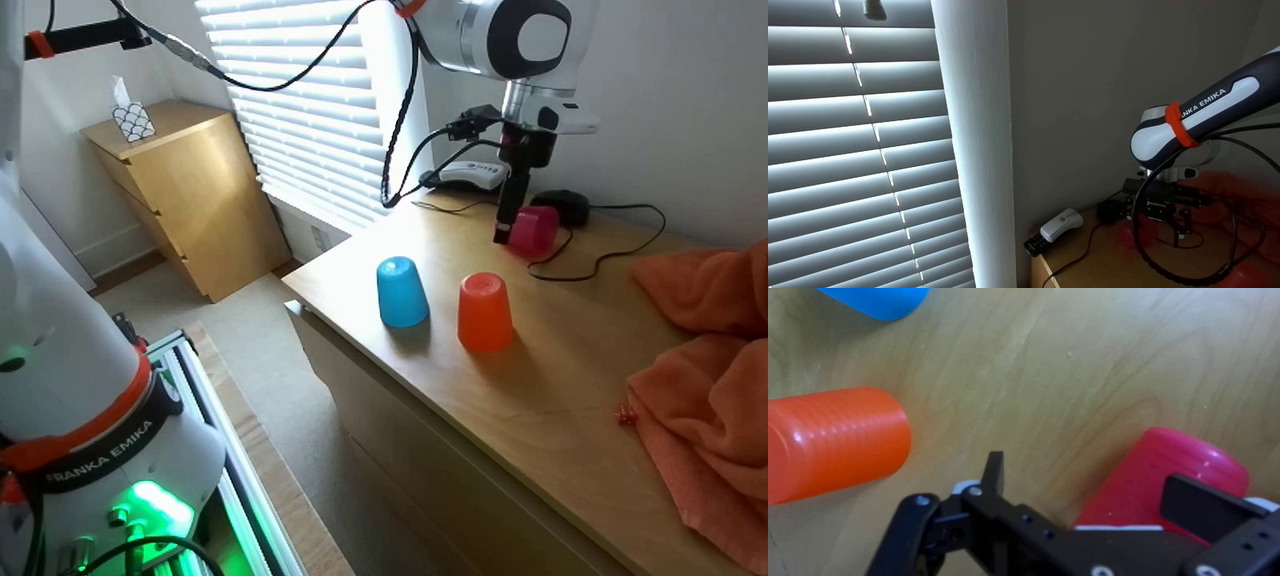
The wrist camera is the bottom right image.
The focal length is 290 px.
Tell me the distance from the viewpoint to the orange cup near (x=844, y=441). A rough figure will do.
around 18 cm

What distance separates the point at (x=871, y=323) from the orange cup near (x=844, y=441)? A rough figure will do.
around 10 cm

I'd like the distance from the camera to the point at (x=1133, y=379). A rough figure will do.
around 20 cm

which of the point at (x=775, y=469) and the point at (x=1043, y=395) does the camera see from farther away
the point at (x=1043, y=395)

